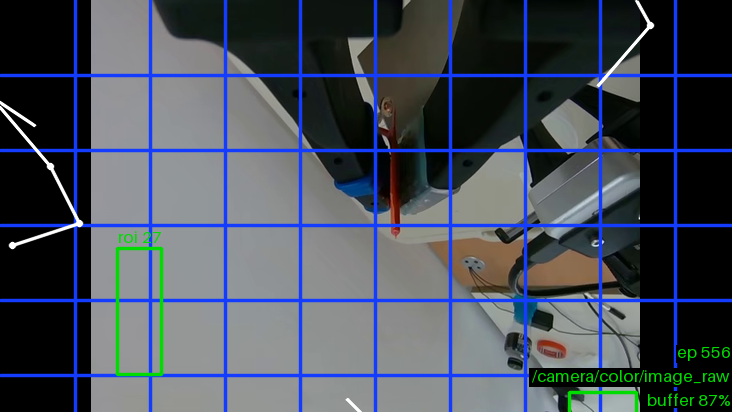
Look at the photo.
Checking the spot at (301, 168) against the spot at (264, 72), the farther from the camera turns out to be the spot at (301, 168).
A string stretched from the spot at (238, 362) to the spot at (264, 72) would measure 662 mm.
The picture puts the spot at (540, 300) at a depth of 1019 mm.
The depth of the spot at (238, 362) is 609 mm.
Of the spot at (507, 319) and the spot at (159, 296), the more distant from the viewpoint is the spot at (507, 319).
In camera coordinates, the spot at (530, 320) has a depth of 1010 mm.
